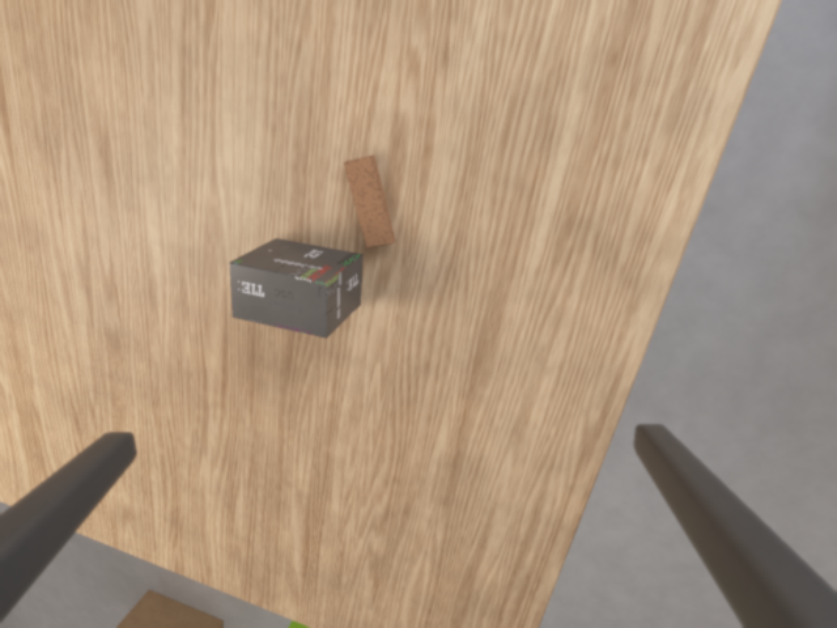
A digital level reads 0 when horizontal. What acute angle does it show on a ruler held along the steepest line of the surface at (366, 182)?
Around 0 degrees

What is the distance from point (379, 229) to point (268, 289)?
Around 9 centimeters

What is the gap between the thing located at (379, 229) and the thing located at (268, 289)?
Around 1 centimeter

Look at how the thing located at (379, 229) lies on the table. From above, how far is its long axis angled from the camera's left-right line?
Around 76 degrees

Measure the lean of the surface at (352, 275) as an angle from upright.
Around 0 degrees

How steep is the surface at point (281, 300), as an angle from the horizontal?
Around 0 degrees

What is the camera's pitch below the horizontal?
Around 62 degrees

